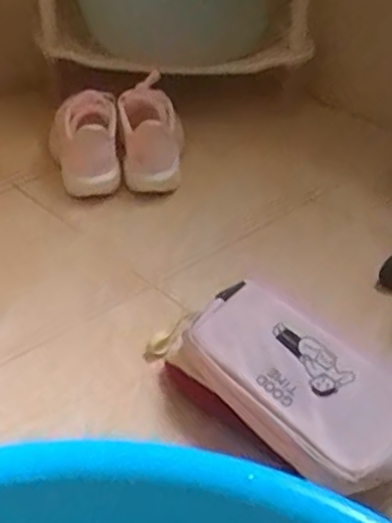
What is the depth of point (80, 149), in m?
0.87
